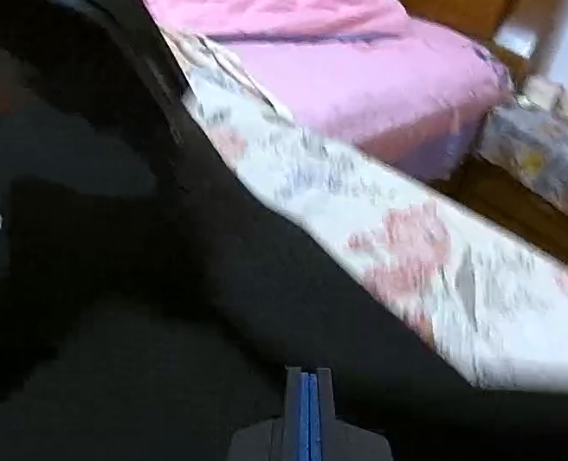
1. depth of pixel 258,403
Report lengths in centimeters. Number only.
16.5
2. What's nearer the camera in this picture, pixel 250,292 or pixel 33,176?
pixel 250,292
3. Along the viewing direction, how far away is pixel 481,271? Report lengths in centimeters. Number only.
29.9
